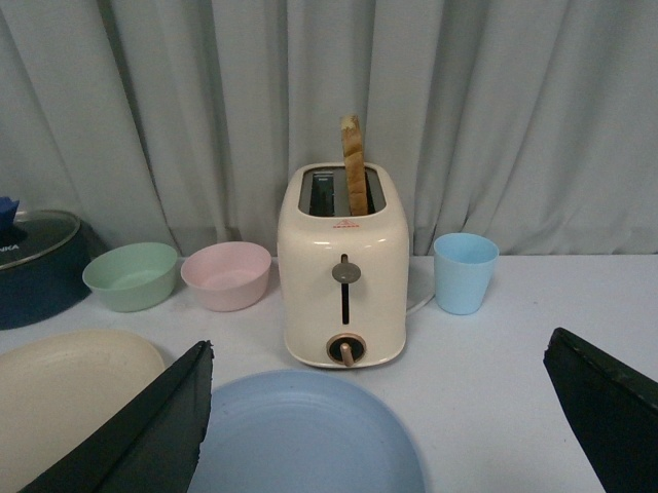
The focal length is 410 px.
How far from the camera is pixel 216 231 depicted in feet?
1.933

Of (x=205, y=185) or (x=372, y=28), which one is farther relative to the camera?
(x=205, y=185)

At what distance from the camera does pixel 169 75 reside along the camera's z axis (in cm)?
48.1

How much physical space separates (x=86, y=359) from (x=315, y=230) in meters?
0.295

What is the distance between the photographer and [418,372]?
42.9cm

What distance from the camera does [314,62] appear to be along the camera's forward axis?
46.0cm

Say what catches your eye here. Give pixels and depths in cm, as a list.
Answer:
- light blue plate (302, 438): 35.8 cm

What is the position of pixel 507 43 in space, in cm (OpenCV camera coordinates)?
(19.2, -22.5, 43.8)

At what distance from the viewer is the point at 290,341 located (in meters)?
0.424

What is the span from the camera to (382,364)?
1.439 feet

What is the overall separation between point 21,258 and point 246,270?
0.878 ft

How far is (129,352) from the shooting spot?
0.436 meters

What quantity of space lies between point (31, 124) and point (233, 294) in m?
0.338

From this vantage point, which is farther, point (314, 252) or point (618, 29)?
point (618, 29)

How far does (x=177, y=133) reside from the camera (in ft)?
1.700

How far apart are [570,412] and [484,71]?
0.452 meters

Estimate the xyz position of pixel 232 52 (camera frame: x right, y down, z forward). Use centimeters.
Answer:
(-10.8, -22.1, 45.1)

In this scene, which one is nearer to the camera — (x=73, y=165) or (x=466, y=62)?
(x=466, y=62)
